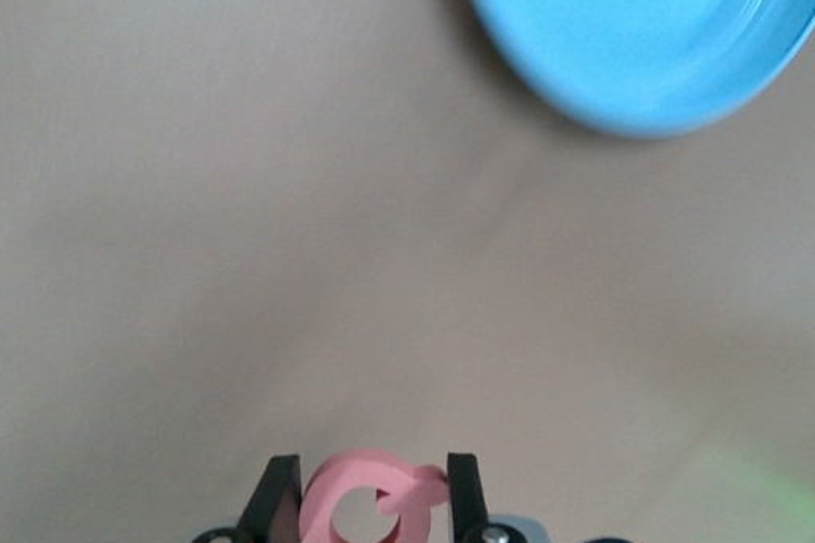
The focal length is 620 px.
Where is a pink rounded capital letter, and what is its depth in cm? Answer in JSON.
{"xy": [328, 527], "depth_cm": 15.5}
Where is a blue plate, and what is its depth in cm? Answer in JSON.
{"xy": [663, 23], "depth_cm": 27.5}
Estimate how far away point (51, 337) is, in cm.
23.5
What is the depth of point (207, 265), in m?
0.247
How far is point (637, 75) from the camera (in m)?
0.272
